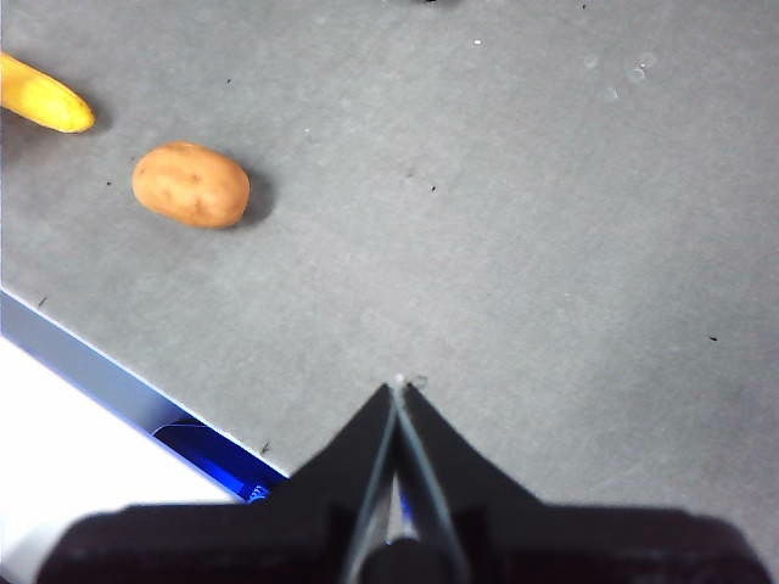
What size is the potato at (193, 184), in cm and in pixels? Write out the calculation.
True span ≈ 8.6 cm
Endpoints: (138, 163), (246, 205)
Span in the image = √((246 - 138)² + (205 - 163)²) = 116 px
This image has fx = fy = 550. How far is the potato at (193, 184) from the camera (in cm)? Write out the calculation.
Distance = focal length · true span / span in the image = 550 · 8.6 / 116 = 40.8 cm
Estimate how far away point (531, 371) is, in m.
0.415
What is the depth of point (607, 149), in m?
0.474
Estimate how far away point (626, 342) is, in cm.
42.1
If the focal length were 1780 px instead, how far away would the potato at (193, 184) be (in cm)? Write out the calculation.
Distance = focal length · true span / span in the image = 1780 · 8.6 / 116 = 132.0 cm
